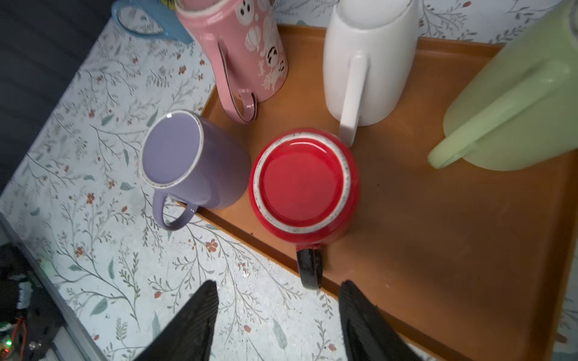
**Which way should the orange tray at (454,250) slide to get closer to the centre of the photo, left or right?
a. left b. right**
a

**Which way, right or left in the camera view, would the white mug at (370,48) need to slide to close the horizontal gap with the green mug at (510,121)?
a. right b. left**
a

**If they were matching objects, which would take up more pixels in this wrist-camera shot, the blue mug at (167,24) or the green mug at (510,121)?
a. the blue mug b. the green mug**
b

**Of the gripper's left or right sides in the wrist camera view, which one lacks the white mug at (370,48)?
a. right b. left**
b

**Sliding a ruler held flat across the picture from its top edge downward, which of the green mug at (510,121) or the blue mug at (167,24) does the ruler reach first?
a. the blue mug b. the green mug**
a

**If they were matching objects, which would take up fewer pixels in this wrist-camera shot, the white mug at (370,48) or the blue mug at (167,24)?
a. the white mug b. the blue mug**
b

